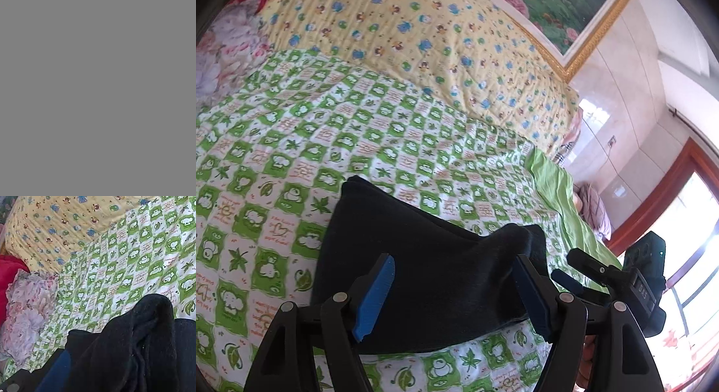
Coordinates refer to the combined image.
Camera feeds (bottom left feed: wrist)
Could you estimate how far the spot at <156, 221> is from the camera? Measure in millimetres. Roughly is fine. Leave out the unit. 442
Could you estimate how far the spot at <76, 263> is from the camera? Measure in millimetres. Roughly is fine. Leave out the unit. 738
Could you estimate how far the floral cloth located at <27, 315> is from the camera? Measure in millimetres. Roughly is fine. Leave out the unit. 733
Could you estimate how far the spot at <195, 323> is from the camera? Measure in millimetres. Roughly is fine. Leave out the unit. 172
Could you estimate how far the spot at <55, 232> is from the camera? Measure in millimetres. Roughly is fine. Leave out the unit. 699
Could you estimate how far the spot at <6, 246> is from the camera? Measure in millimetres. Roughly is fine. Leave out the unit. 893
Find out if the spot at <149, 315> is farther than 210 millimetres from the camera no
